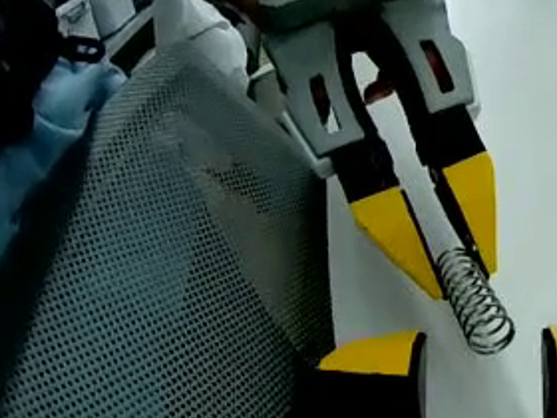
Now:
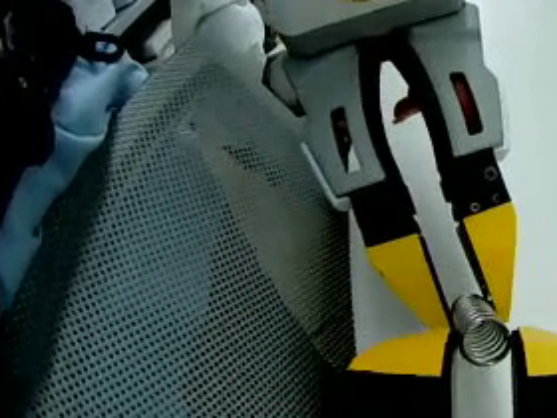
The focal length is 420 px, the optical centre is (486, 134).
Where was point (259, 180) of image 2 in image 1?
[237, 180]
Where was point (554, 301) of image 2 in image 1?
[536, 287]
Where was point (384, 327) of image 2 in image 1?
[364, 322]
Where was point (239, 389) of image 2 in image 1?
[216, 386]
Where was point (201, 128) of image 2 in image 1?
[179, 128]
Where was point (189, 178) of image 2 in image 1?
[167, 175]
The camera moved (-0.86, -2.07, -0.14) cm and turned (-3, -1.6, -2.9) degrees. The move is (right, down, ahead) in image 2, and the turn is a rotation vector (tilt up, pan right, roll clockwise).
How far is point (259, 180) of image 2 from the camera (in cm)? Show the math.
Match in image 1: (237, 180)
Lens distortion: too large to triangulate
Estimated depth ≈ 25.2 cm
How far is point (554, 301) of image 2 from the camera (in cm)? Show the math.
Match in image 1: (536, 287)
Lens distortion: too large to triangulate
Estimated depth ≈ 22.2 cm
